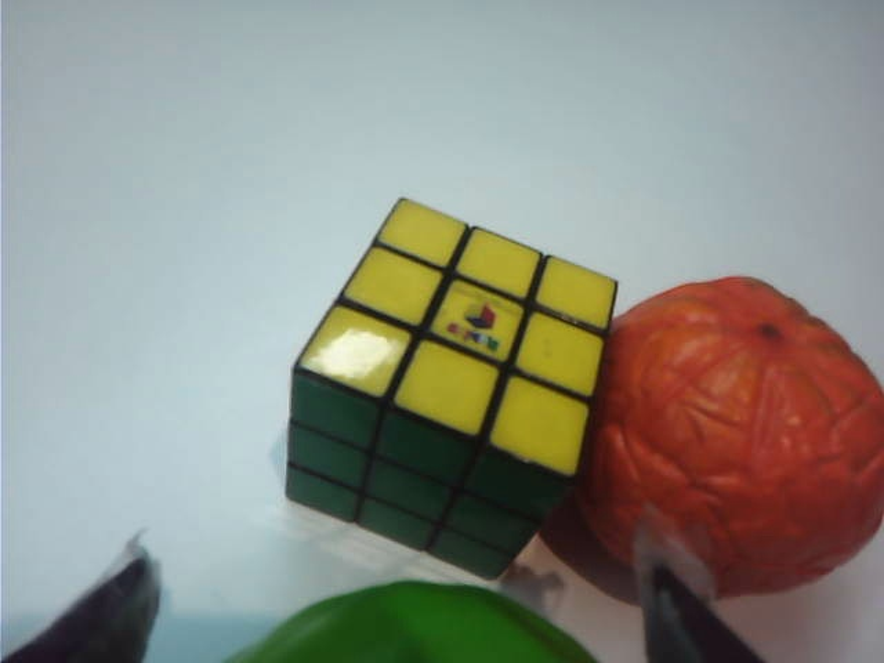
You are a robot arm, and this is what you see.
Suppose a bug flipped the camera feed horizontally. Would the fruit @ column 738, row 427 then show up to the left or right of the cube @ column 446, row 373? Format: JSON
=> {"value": "left"}
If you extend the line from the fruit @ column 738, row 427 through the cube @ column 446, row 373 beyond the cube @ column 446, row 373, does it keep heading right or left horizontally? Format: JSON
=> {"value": "left"}
